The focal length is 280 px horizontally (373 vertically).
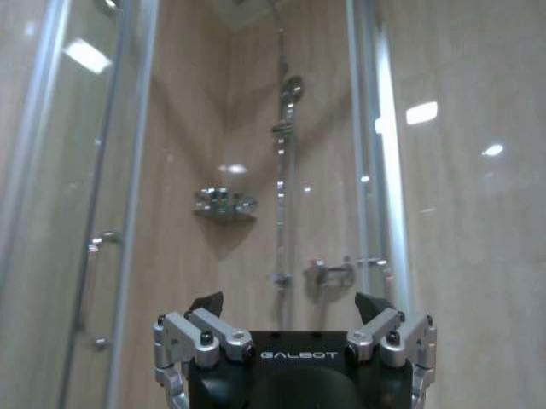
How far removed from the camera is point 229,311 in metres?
1.105

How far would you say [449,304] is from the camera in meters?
0.755

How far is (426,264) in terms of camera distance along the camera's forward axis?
79.5 cm

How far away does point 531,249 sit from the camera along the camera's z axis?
0.684 metres

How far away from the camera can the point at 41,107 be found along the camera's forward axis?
70.0 centimetres

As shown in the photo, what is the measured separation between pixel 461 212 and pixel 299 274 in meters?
0.515

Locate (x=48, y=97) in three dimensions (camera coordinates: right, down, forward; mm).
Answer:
(-578, -214, 699)

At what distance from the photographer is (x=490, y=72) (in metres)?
0.772

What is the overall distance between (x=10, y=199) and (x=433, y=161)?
1.116 m

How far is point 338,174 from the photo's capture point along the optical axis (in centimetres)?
98.4

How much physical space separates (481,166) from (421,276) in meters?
0.281

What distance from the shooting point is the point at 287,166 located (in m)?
1.093

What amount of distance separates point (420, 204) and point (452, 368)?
1.133 feet

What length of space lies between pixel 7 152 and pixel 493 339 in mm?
1244

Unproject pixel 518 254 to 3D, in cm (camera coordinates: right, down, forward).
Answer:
(61.6, 8.5, 69.6)

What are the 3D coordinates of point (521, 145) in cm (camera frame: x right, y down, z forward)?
(64.9, -12.7, 72.4)

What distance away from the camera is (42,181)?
0.656 metres

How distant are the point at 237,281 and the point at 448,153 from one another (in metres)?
0.810

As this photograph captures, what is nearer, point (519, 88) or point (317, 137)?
point (519, 88)

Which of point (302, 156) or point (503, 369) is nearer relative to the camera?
point (503, 369)

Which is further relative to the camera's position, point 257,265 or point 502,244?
point 257,265
